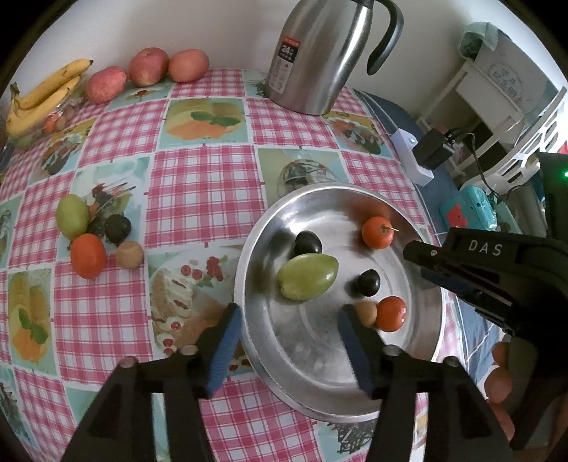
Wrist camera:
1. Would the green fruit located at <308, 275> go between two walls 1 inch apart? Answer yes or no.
No
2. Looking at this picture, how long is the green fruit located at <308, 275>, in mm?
51
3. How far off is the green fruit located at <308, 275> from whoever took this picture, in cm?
17
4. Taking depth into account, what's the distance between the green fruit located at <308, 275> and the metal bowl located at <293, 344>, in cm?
6
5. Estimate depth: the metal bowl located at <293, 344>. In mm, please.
176
